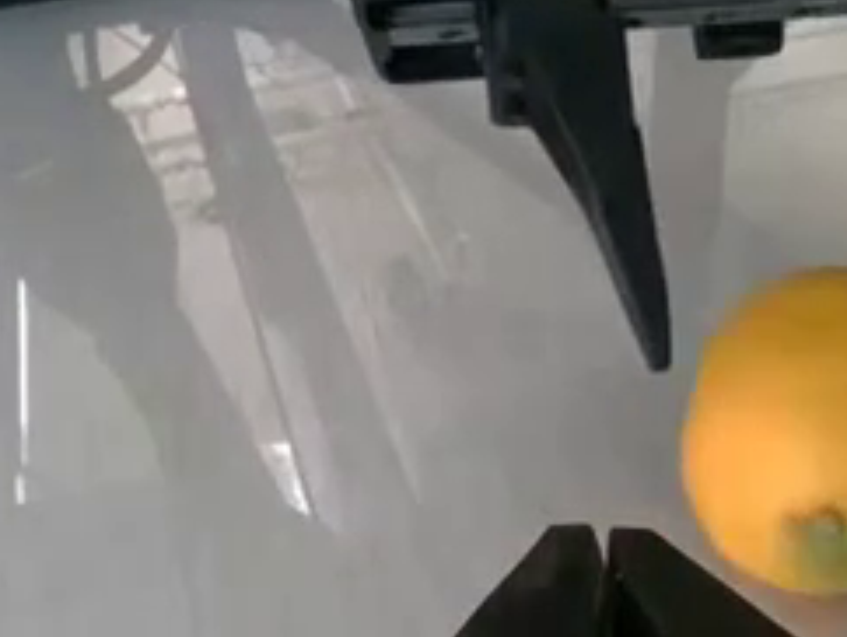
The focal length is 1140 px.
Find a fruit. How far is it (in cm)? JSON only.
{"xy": [824, 432], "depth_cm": 19.8}
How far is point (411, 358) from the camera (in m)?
0.293
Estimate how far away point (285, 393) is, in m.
0.283
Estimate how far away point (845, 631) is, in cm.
22.1
